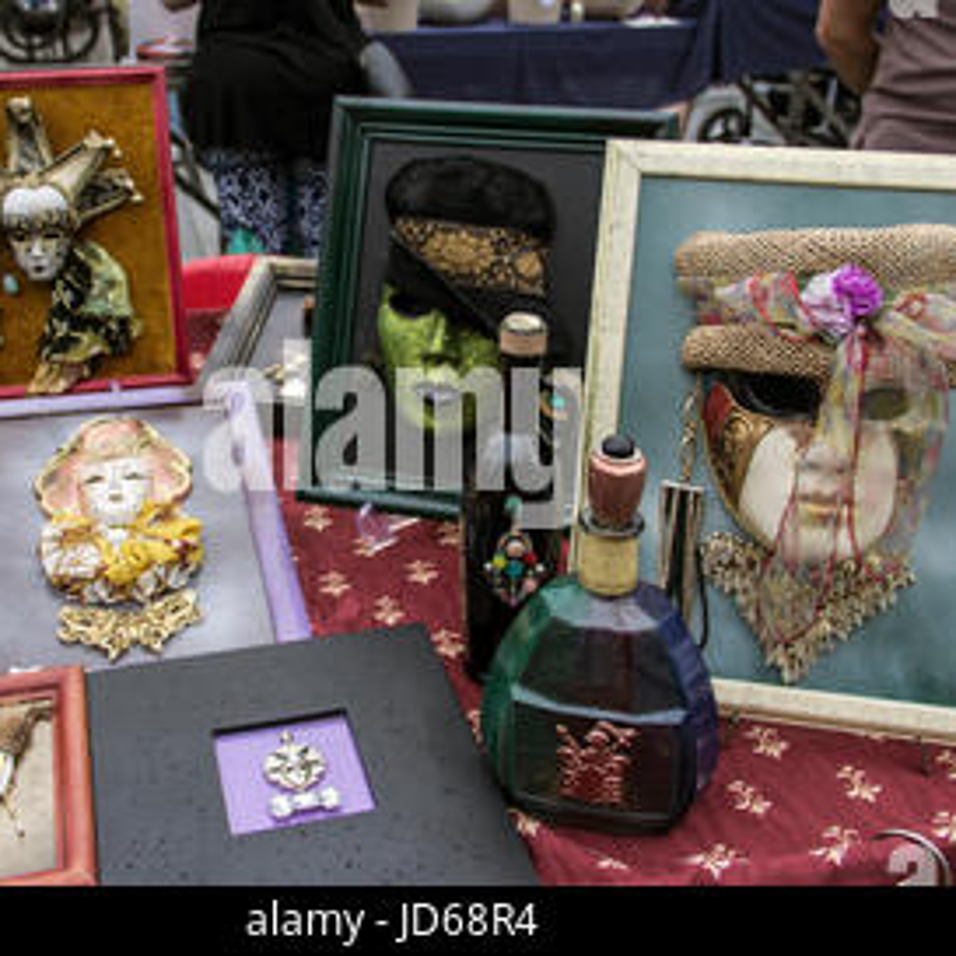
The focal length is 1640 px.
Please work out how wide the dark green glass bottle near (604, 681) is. 126 millimeters.
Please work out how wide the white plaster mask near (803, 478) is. 127 millimeters.
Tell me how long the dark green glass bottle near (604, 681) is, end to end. 222 millimeters.
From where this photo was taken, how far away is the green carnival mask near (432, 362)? 1234 millimeters.
